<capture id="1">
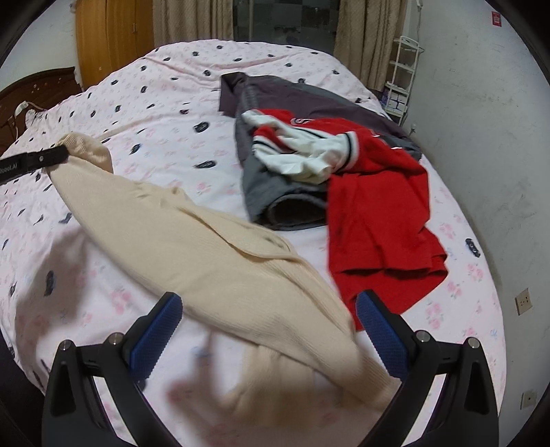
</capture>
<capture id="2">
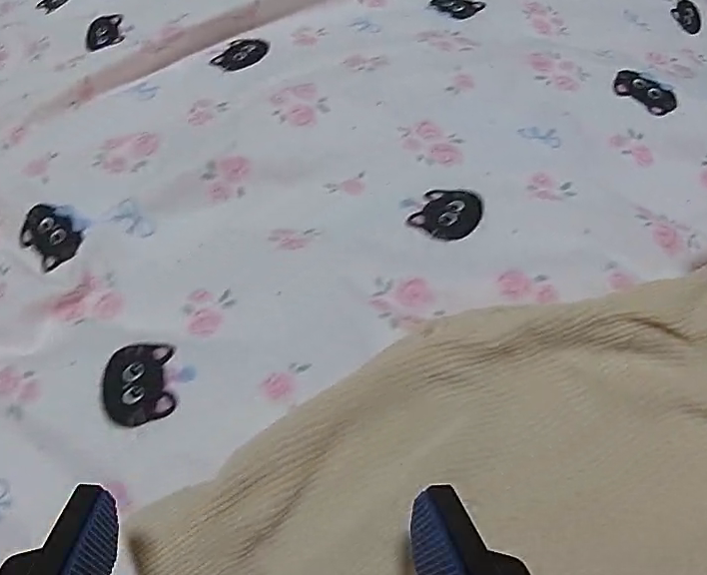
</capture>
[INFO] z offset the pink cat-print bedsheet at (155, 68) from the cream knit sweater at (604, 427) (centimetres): 13.4
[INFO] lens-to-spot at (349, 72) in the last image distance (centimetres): 28.9
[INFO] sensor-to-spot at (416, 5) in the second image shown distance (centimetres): 34.1
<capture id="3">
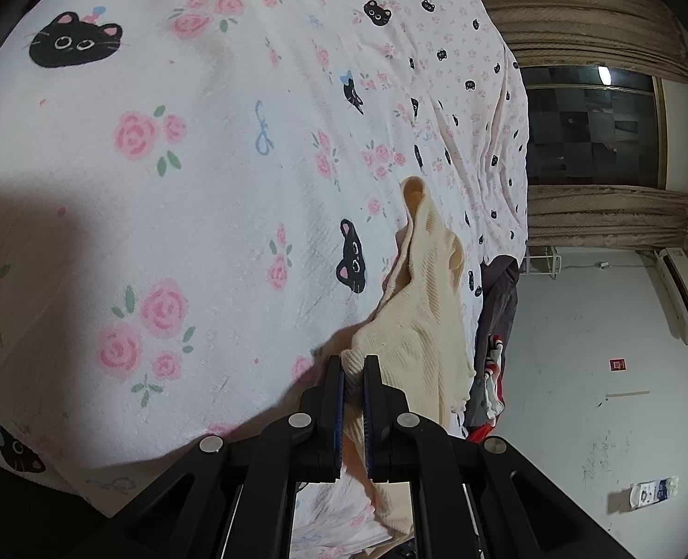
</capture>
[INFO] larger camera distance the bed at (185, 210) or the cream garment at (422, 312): cream garment
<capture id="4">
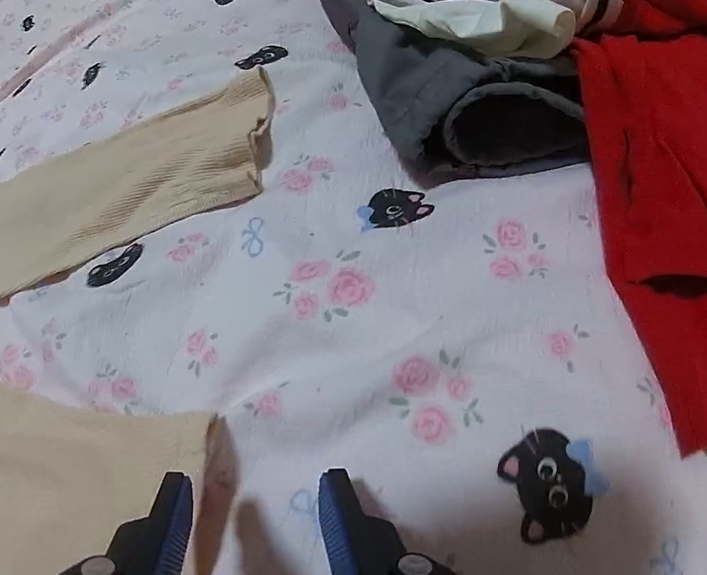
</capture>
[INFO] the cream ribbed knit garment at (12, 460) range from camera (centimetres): 14.6
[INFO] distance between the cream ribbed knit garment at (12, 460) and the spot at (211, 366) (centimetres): 11.0
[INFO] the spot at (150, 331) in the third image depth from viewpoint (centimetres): 5.6
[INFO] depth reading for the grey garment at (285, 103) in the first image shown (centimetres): 35.8
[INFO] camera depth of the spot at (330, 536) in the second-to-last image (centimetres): 12.6
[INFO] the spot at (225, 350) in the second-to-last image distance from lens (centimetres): 7.5
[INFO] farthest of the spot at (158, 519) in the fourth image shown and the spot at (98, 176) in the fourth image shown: spot at (98, 176) in the fourth image shown
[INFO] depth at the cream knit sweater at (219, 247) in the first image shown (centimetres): 16.3
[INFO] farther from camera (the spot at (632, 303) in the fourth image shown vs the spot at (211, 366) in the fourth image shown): spot at (211, 366) in the fourth image shown
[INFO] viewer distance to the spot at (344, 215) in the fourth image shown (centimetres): 18.0
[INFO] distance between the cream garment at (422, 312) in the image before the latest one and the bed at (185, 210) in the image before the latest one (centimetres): 15.6
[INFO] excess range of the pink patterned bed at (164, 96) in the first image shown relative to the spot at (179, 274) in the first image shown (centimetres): 44.1
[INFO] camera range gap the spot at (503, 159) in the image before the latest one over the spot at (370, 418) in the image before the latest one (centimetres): 64.3
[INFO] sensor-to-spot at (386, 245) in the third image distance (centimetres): 16.7
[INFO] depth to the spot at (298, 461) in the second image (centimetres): 15.5
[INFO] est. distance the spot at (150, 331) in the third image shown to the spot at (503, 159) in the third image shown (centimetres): 93.6
